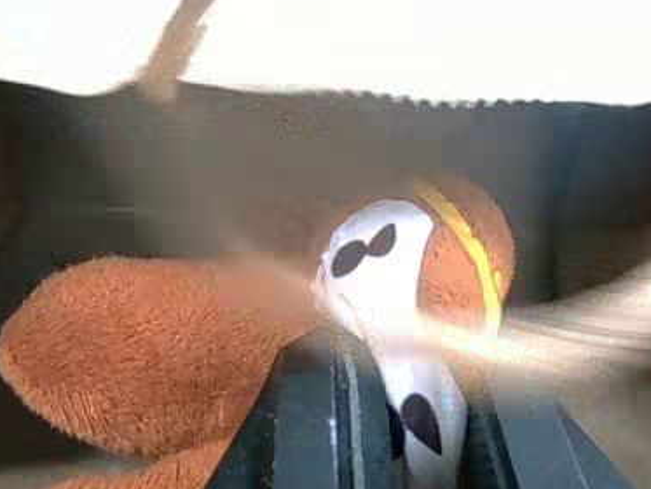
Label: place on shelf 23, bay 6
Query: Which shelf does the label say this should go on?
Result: Shelf 23
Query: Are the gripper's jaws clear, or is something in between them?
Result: The spotted white material appears to be between the jaws.
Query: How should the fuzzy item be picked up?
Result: Grip it gently around a thick part, since it looks soft and could be squashed or pulled out of shape.
Query: How far does the spot at [327, 447] lie from the point of view of this shot? Measure in millimetres. Roughly is fine.
Result: 68 millimeters.
Query: I'd like the distance from the camera to the spot at [397, 189]. Measure in millimetres. Roughly is fine.
Result: 102 millimeters.
Query: Which is closer: the spot at [398, 348], the spot at [452, 185]?
Result: The spot at [398, 348].
Query: Looking at this photo, what's the depth of the brown plush toy at pixel [131, 365]? Measure in millimetres. Roughly is fine.
Result: 106 millimeters.
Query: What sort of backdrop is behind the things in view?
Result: A dark grey surface with bright white above
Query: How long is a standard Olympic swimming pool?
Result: 50 metres
